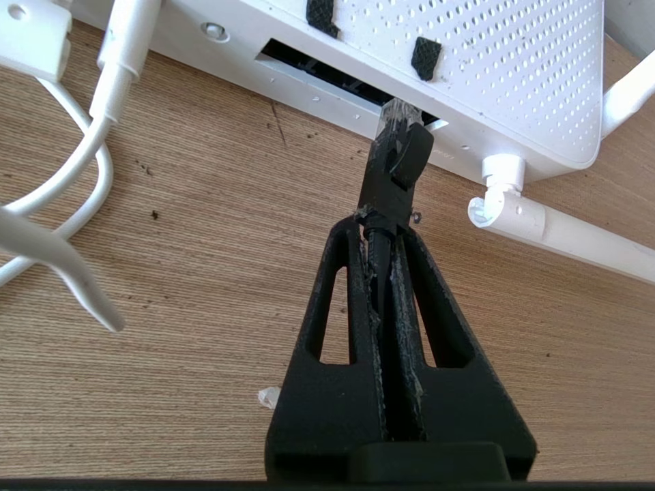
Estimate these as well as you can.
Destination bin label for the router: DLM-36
1. In this picture, how far from the camera is the point at (237, 221)? Use mm. No need to be exact. Just the number.
127
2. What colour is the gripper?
The gripper is black.
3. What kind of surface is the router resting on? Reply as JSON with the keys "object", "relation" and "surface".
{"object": "router", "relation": "on", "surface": "wood-grain surface"}
4. Between the point at (248, 410) and the point at (56, 301), how far is it? Use mm. No need to be exact. Just the number.
56
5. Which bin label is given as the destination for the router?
Bin DLM-36
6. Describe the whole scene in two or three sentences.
A black gripper reaches toward a slot in the side of a router, with a clear piece at its tip. The router rests on a wood-grain surface, with antennas on the right and cables on the left. Small dark specks are scattered over the surface.
7. Between the point at (587, 242) and the router at (478, 61), which is nearer the lens?
router
